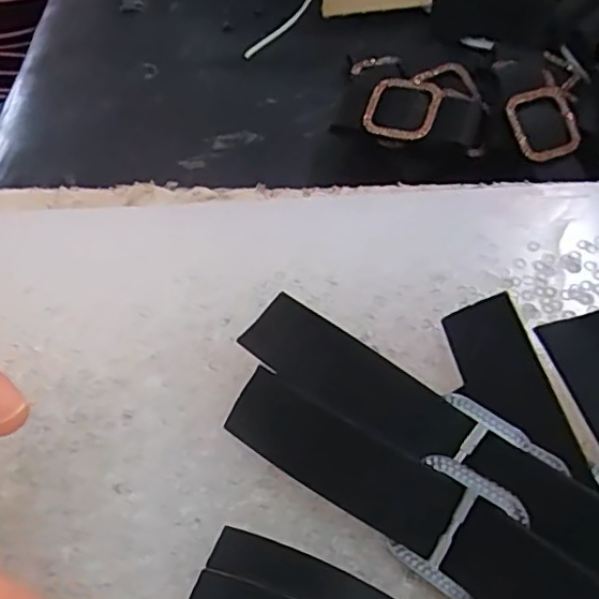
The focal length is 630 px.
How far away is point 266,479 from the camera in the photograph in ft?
0.523

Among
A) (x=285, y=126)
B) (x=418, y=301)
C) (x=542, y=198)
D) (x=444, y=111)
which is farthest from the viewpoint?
(x=285, y=126)

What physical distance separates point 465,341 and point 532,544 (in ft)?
0.199

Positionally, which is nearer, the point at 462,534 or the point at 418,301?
the point at 462,534

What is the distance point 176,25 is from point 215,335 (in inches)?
9.51

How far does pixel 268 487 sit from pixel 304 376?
0.098ft

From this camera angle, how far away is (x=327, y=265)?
7.91 inches

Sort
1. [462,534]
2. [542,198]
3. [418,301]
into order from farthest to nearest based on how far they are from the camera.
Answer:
[542,198], [418,301], [462,534]

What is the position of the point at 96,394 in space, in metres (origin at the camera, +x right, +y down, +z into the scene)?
(-0.057, 0.027, 0.176)

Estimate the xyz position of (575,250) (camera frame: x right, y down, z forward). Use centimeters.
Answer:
(8.4, -1.5, 20.0)

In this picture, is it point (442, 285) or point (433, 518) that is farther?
point (442, 285)

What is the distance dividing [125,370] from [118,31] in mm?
254

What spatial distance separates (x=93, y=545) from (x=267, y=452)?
49mm

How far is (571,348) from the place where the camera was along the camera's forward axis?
166mm

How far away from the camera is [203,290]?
0.196 metres

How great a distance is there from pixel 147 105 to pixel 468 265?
200 mm

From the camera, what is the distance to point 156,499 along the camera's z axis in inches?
6.18

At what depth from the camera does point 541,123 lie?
10.69 inches

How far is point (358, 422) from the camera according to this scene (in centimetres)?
15.2

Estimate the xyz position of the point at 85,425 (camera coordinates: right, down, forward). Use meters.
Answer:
(-0.059, 0.035, 0.170)

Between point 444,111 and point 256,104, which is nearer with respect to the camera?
point 444,111

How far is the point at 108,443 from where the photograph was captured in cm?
16.7

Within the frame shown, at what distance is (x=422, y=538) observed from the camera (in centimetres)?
14.2
